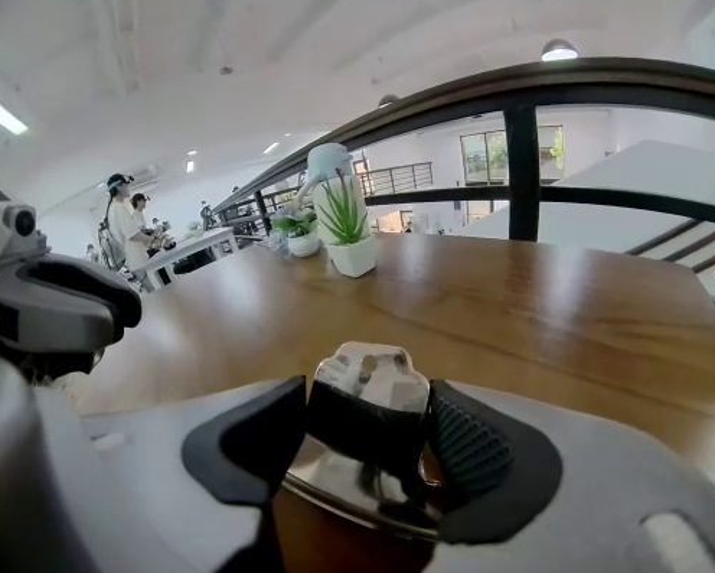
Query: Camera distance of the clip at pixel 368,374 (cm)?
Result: 10 centimeters.
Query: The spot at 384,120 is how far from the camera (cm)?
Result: 44 centimeters.
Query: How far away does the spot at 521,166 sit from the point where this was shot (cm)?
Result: 31 centimeters.
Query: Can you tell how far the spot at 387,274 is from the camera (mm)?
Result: 272 millimeters.
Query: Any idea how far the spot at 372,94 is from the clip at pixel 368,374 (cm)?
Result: 572 centimeters.
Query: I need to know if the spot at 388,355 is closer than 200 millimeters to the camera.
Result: Yes.
